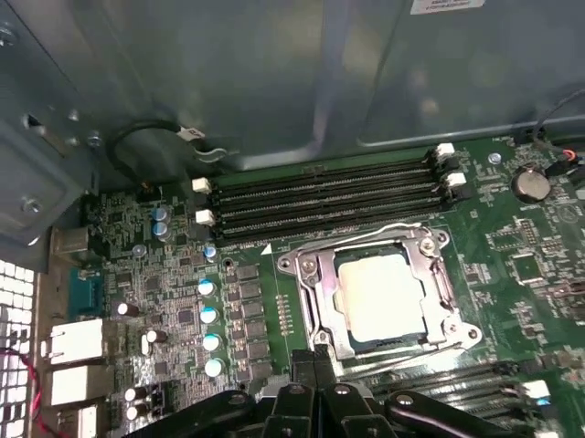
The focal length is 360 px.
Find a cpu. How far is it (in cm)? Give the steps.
Position in the image: (381, 296)
Endpoints: (371, 256), (388, 338)
Size in pixels = sqrt((388 - 371)^2 + (338 - 256)^2) = 84 px
Physical size ≈ 4.4 cm
Distance = focal length * physical size / size in pixels = 360 * 4.4 / 84 = 18.9 cm
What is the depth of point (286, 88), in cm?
17.0
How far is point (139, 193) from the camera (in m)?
0.216
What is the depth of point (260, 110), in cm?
18.3
